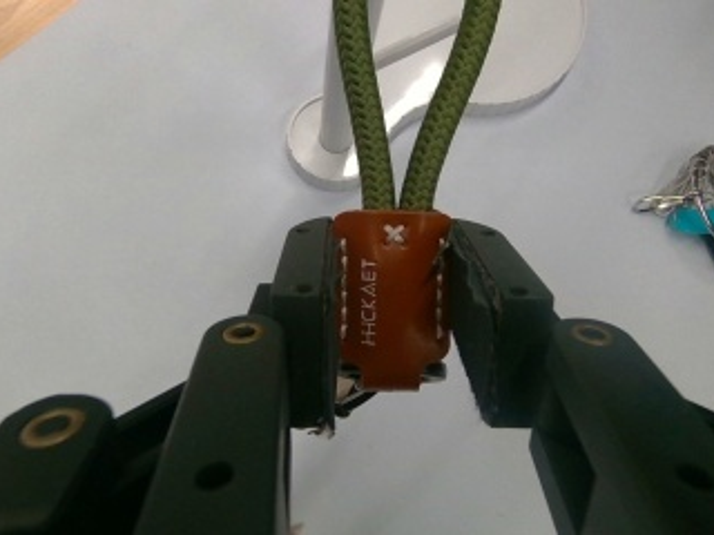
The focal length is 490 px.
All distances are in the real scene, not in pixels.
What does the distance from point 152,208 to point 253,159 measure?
0.065m

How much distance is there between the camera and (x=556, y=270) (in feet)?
0.999

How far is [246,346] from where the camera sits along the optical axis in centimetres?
7.3

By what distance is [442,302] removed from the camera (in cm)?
10.5

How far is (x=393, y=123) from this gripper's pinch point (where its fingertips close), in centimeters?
21.1

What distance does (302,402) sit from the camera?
0.270 ft

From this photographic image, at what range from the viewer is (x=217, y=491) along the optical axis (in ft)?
0.163

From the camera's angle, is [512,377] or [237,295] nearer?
[512,377]

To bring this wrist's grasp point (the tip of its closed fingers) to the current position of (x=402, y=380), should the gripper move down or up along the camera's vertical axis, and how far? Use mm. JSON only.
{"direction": "down", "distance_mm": 28}

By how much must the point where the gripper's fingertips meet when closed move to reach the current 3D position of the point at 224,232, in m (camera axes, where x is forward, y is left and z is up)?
(0.175, 0.083, 0.016)

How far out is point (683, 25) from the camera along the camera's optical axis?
1.182 feet

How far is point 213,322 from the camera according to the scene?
27.1cm

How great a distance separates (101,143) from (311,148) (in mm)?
123

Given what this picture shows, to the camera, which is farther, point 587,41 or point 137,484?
point 587,41

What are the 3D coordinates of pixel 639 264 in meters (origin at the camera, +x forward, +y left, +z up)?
(0.313, -0.184, 0.002)

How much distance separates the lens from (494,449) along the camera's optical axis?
27.6cm

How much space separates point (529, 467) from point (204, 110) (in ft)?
0.943

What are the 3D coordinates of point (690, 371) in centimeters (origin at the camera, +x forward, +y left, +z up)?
(30.2, -21.1, -6.6)

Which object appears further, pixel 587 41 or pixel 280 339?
pixel 587 41

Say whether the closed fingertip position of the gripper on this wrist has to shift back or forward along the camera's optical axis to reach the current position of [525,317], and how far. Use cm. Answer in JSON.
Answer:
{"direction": "back", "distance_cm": 2.9}

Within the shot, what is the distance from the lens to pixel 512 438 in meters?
0.278

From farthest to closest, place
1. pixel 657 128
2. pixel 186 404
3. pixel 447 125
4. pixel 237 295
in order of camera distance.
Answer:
pixel 657 128 > pixel 237 295 > pixel 447 125 > pixel 186 404

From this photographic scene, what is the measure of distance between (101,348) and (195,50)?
190 mm

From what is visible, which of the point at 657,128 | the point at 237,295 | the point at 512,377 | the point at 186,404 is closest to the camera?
the point at 186,404

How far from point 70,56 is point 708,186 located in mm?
417

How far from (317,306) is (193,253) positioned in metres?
0.218

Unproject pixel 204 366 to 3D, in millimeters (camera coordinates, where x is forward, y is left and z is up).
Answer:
(68, 21, -14)
